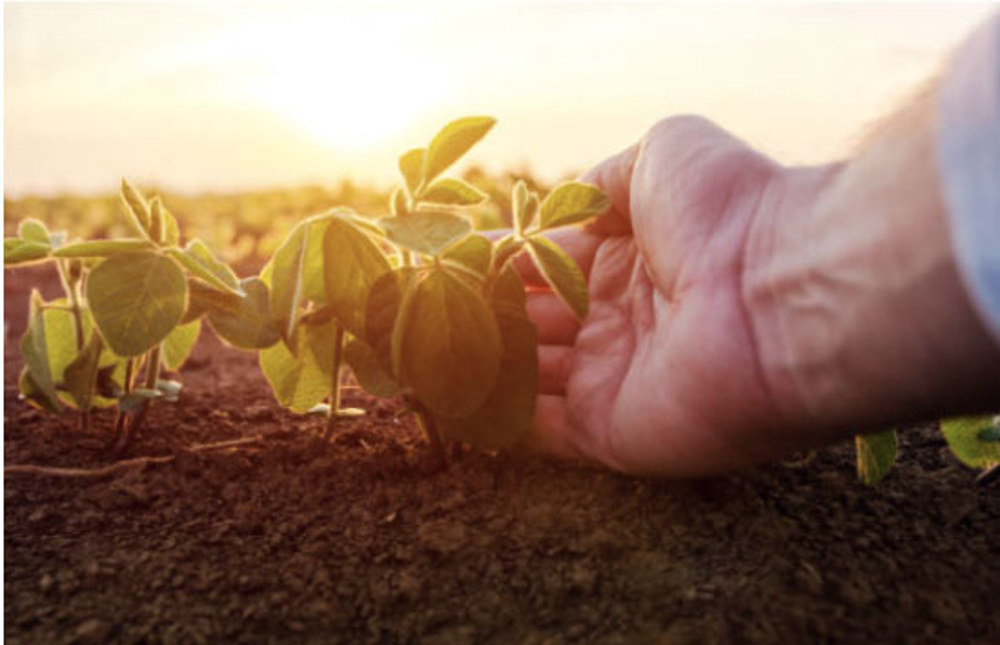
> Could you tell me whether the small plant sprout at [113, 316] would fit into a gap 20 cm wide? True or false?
True
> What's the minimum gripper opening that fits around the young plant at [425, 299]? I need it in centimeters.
12 cm
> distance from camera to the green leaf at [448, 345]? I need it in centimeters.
39 cm
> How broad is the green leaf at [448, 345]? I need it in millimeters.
31 mm
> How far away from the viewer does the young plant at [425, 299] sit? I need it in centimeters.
39 cm
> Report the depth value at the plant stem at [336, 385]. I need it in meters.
0.43 m
